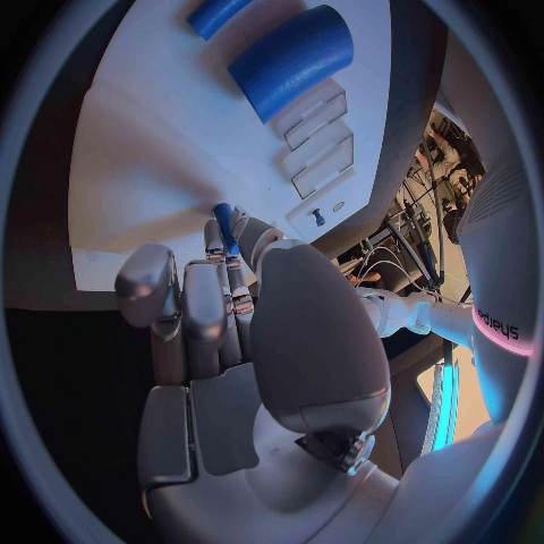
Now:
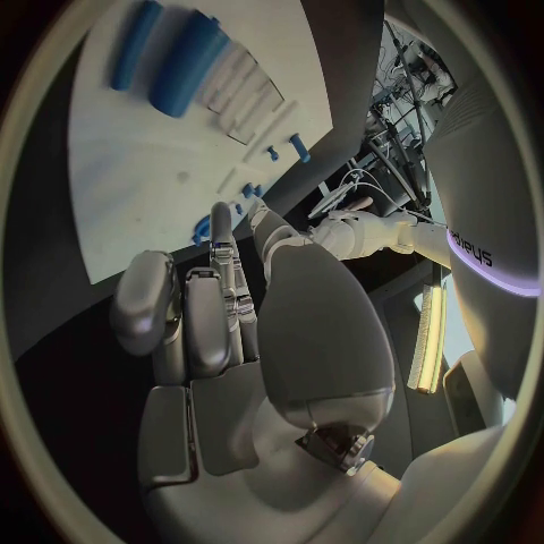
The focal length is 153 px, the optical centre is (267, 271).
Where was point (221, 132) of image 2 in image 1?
[281, 175]
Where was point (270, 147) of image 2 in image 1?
[316, 210]
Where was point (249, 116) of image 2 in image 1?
[317, 167]
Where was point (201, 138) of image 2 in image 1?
[257, 173]
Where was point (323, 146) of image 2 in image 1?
[354, 221]
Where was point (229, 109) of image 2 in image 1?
[301, 150]
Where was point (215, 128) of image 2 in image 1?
[277, 168]
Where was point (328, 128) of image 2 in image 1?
[364, 203]
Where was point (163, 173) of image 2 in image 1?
[201, 197]
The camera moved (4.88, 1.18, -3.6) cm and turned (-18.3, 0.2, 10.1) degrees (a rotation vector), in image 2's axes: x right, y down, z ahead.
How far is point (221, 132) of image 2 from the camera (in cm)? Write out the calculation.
Same point in image 1: (281, 175)
Lens distortion: too large to triangulate
Estimated depth ≈ 14.8 cm
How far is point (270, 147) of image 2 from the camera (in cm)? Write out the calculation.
Same point in image 1: (316, 210)
Lens distortion: too large to triangulate
Estimated depth ≈ 21.7 cm
